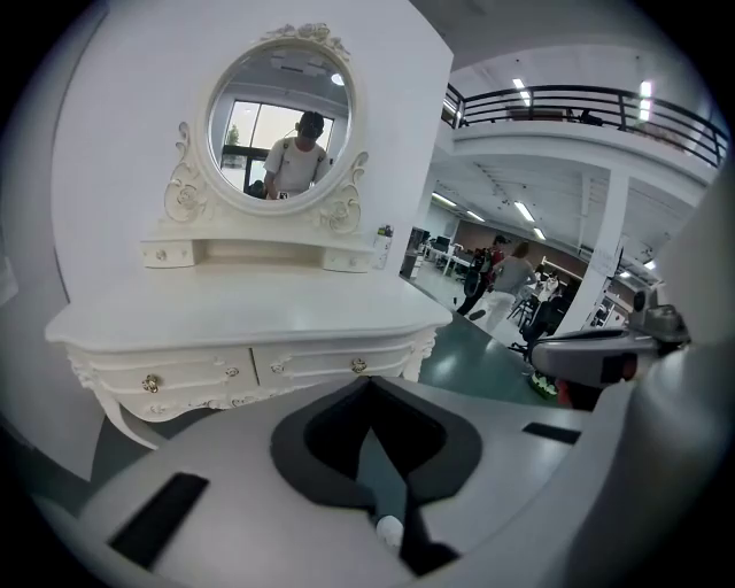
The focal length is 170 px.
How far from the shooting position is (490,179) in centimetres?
279.0

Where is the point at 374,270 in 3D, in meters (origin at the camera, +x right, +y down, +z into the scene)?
(0.027, -0.096, 0.666)

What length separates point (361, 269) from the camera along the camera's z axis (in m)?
0.583

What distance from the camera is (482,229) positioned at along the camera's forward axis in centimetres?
481.8

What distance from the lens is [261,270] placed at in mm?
433

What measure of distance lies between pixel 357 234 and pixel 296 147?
0.367 metres

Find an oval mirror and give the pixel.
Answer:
[283,116]

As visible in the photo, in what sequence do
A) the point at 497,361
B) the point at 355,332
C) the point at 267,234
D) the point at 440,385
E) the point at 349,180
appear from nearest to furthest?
1. the point at 355,332
2. the point at 267,234
3. the point at 349,180
4. the point at 440,385
5. the point at 497,361

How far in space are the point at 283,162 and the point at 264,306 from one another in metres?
0.463

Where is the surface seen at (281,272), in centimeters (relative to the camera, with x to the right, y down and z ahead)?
(-24.0, -6.2, 45.1)

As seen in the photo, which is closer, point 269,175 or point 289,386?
point 289,386

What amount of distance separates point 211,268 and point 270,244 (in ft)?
0.621

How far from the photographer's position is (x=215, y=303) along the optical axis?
0.862 ft

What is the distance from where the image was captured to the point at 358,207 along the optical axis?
587 mm

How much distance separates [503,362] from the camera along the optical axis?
155.0cm

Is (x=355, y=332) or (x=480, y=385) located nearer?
(x=355, y=332)

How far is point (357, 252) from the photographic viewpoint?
0.543 meters

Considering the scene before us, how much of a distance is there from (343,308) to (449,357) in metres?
1.517
